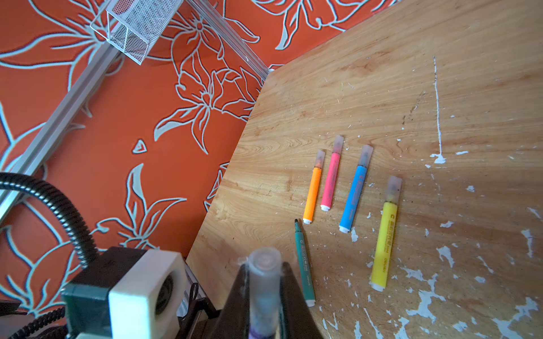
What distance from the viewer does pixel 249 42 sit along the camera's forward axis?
71.8cm

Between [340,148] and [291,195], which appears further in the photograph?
[291,195]

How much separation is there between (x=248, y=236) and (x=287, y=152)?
206mm

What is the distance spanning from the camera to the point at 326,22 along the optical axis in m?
0.544

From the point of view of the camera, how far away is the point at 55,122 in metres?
0.436

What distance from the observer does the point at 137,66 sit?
549 millimetres

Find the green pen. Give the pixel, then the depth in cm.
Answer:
(304, 264), 29.3 cm

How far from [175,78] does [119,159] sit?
0.284 m

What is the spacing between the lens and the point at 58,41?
452 mm

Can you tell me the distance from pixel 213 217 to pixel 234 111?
381 millimetres

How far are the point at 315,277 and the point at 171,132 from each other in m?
0.555

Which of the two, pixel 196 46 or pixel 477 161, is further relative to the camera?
pixel 196 46

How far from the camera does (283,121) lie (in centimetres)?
53.9

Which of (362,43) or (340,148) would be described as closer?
(340,148)

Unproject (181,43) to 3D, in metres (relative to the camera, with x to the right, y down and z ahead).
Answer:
(-0.273, -0.369, 0.620)

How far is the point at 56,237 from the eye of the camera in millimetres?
457

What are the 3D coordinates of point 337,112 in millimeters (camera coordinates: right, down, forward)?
(153, -103, 404)

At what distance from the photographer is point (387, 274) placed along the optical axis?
0.745 feet
